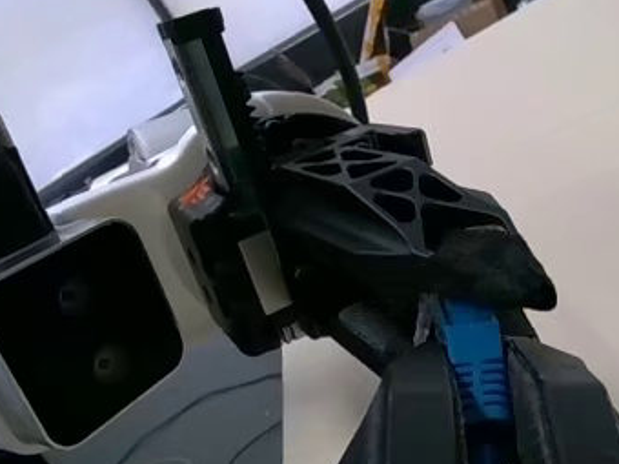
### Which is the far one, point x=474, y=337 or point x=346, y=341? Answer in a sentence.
Measured from the camera, the farther of point x=474, y=337 and point x=346, y=341 is point x=346, y=341.

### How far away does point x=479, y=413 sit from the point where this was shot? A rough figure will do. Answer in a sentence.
The depth of point x=479, y=413 is 8 cm.

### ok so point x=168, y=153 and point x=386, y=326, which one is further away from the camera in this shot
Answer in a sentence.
Between point x=168, y=153 and point x=386, y=326, the greater distance from the camera belongs to point x=168, y=153.

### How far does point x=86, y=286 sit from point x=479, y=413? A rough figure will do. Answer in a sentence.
The actual distance between point x=479, y=413 and point x=86, y=286 is close to 11 cm.

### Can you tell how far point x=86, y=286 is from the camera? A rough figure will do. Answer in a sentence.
Point x=86, y=286 appears at a camera distance of 17 cm.

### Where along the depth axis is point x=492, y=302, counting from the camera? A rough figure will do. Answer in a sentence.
Point x=492, y=302 has a depth from the camera of 10 cm.

